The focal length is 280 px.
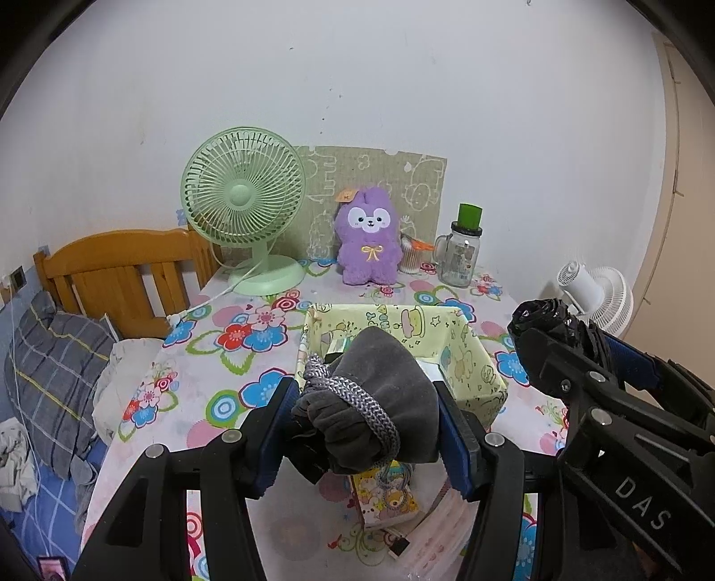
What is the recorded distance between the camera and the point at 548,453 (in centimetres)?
25.4

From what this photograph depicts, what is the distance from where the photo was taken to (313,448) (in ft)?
0.28

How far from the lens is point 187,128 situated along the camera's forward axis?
45.0cm

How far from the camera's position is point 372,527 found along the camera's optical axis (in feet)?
0.61

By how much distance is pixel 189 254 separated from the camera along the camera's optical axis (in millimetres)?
593

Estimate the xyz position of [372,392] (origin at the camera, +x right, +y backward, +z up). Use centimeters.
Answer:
(0.4, -9.3, -2.8)

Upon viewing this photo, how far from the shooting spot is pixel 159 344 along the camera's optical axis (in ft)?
1.60

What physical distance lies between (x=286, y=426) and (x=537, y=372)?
0.10m

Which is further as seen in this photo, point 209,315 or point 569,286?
point 569,286

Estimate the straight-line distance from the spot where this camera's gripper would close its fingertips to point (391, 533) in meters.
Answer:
0.18

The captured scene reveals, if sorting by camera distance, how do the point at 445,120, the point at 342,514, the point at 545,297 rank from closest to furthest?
the point at 342,514 < the point at 445,120 < the point at 545,297

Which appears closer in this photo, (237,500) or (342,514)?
(237,500)

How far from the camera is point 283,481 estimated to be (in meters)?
0.23

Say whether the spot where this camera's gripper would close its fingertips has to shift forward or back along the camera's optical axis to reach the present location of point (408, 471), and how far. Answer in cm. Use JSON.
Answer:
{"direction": "forward", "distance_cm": 10.8}

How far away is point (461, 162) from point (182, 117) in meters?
0.70

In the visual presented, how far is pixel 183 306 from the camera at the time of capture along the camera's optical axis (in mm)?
680

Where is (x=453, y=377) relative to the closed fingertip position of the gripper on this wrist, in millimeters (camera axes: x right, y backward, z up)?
(117, -198, -48)

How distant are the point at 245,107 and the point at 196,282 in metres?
0.48

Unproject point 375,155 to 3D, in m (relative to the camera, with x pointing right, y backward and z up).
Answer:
(0.033, -0.556, 0.358)

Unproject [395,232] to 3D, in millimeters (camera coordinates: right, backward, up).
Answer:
(75, -577, 173)

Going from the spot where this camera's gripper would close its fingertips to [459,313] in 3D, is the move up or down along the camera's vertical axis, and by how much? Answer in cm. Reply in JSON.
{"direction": "up", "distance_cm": 3.4}

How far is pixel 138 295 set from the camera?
2.120 feet

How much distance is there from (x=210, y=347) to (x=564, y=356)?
43.8 centimetres

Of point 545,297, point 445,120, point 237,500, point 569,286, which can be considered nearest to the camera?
point 237,500

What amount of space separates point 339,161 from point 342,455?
0.62 meters

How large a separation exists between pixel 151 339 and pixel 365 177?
0.62m

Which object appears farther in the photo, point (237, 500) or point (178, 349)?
point (178, 349)
